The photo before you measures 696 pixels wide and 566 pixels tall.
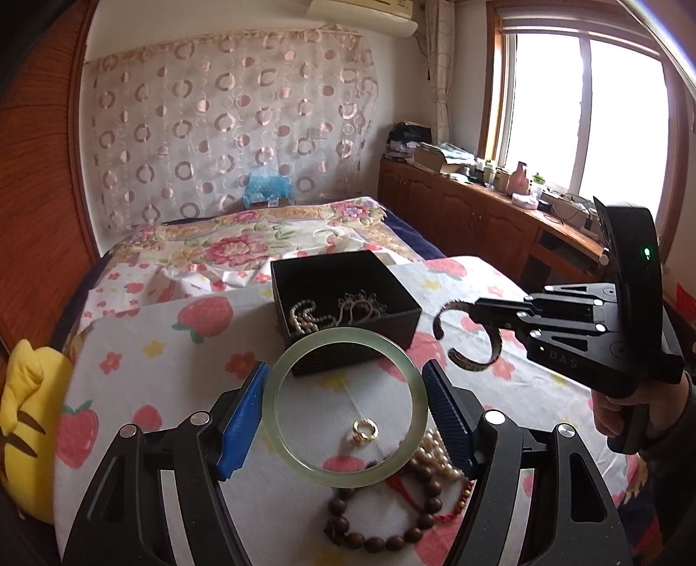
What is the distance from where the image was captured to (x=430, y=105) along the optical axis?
174.0 centimetres

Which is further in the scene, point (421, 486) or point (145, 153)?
point (145, 153)

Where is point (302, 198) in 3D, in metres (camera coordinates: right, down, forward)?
(-0.366, -0.793, 2.052)

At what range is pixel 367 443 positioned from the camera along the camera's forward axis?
193 mm

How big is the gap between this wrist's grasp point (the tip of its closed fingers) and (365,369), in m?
0.132

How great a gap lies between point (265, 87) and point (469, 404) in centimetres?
214.5

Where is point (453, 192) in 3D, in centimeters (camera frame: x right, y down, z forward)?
(66.9, -65.5, 150.6)

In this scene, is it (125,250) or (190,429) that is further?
(125,250)

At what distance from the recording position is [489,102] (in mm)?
1359

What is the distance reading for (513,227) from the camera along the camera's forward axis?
1176 mm

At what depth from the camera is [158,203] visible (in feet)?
5.123

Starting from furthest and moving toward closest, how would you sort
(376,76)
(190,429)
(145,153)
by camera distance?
(376,76) > (145,153) > (190,429)

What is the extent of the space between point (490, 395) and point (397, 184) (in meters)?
2.074

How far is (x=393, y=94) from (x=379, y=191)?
3.042ft

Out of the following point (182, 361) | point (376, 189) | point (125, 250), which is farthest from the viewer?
point (376, 189)

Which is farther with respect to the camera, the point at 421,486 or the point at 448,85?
the point at 448,85

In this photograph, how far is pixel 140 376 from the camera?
0.211 metres

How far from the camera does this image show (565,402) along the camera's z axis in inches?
8.47

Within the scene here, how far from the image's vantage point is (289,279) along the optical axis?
12.23 inches

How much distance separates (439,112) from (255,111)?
141.0cm

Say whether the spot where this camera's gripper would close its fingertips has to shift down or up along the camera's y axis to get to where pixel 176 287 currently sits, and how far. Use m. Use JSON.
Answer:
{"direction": "up", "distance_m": 0.058}

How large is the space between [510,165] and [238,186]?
208.3cm

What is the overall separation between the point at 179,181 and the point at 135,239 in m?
0.836

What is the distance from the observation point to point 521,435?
5.9 centimetres

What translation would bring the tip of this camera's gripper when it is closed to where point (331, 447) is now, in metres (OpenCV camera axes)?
(-0.013, 0.085, 0.058)

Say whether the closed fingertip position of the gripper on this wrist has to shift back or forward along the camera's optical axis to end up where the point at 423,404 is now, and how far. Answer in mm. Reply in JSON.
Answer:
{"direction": "back", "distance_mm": 22}

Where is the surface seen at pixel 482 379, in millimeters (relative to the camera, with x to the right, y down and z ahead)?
(143, 89, 249)
